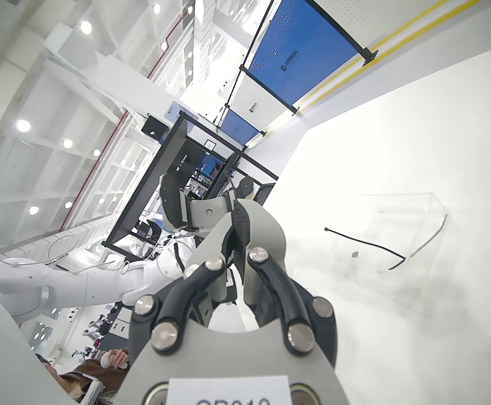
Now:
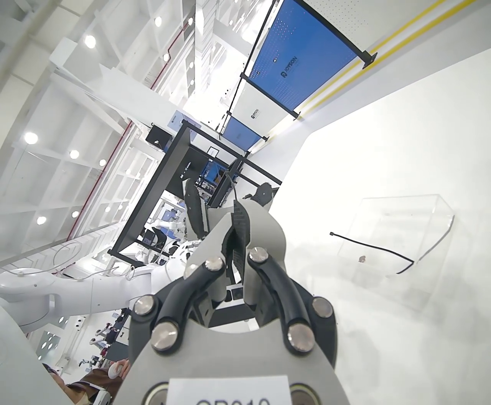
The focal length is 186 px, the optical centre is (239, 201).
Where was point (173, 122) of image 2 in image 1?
[169, 113]
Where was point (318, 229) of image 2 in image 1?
[313, 224]
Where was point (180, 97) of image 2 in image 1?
[177, 87]
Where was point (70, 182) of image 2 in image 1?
[63, 172]
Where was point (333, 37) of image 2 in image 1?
[335, 32]
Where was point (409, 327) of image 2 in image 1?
[399, 322]
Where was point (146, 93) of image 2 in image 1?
[142, 82]
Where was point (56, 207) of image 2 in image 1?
[49, 197]
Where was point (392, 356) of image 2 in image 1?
[381, 349]
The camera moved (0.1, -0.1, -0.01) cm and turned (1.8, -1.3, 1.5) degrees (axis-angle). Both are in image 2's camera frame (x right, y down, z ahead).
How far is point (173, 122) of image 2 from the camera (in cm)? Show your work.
In image 1: (169, 113)
Lens distortion: small
With the camera's turn undone = (169, 113) rotated by (-1.8, 1.3, -1.5) degrees = (173, 122)
Disparity in x = 173 - 173 = 0 px, too small to triangulate
Depth by eye ≈ 306.2 cm
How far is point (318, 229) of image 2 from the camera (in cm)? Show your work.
In image 1: (313, 224)
Lens distortion: small
With the camera's turn undone = (313, 224) rotated by (-1.8, 1.3, -1.5) degrees = (319, 228)
Disparity in x = 319 - 318 = 1 px, too small to triangulate
Depth by eye ≈ 38.3 cm
